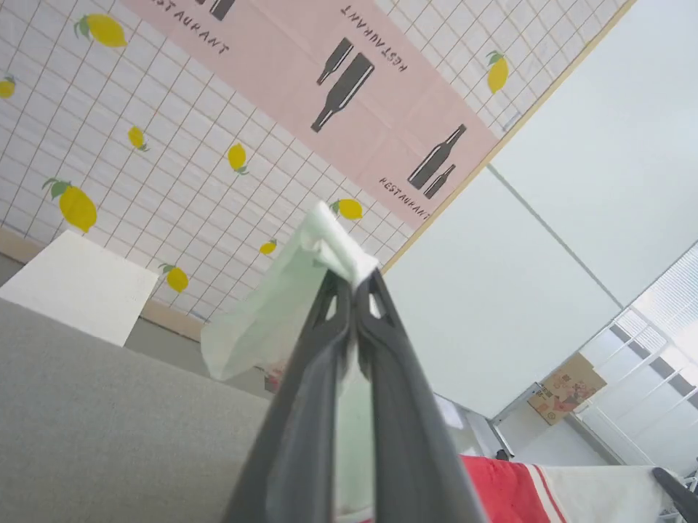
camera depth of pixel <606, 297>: 153.8 centimeters
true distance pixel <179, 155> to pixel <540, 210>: 113.7 centimeters
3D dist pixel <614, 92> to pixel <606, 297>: 85.8 centimeters
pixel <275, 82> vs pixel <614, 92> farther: pixel <614, 92>
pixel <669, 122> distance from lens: 116.5 centimeters
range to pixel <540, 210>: 124.4 centimeters
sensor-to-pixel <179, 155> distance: 75.7 centimeters
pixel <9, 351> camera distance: 31.0 centimeters
